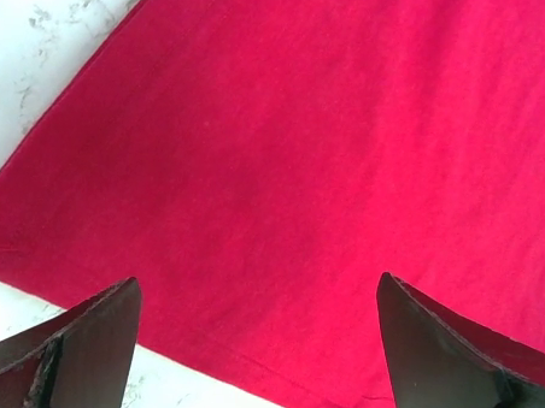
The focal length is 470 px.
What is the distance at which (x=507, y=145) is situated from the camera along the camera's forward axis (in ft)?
0.881

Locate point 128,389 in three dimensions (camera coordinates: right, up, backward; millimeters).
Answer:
(-58, -75, -185)

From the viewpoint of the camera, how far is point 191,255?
18.8cm

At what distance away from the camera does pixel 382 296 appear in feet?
0.479

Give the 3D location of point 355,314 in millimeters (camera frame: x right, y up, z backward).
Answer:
(42, -57, -239)

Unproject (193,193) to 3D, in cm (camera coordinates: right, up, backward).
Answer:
(-3.1, 0.4, -18.3)

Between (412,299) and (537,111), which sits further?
(537,111)

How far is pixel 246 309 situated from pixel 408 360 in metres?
0.100

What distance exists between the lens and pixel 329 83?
0.204 meters

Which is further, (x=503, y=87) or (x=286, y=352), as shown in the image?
(x=503, y=87)

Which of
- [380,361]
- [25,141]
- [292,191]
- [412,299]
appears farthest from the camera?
[380,361]

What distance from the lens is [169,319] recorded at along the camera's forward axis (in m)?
0.189

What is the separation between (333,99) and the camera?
0.677ft

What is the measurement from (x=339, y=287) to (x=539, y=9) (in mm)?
183

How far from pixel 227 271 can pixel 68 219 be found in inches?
2.64

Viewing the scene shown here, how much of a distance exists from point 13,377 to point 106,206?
10.1 centimetres

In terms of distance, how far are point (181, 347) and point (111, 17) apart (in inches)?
5.03

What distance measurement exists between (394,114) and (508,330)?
181 mm

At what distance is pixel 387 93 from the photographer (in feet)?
0.720

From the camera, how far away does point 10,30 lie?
0.144 metres

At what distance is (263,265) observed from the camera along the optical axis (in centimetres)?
20.6

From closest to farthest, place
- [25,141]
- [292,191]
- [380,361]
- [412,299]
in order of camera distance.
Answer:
1. [412,299]
2. [25,141]
3. [292,191]
4. [380,361]

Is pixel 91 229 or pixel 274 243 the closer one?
pixel 91 229
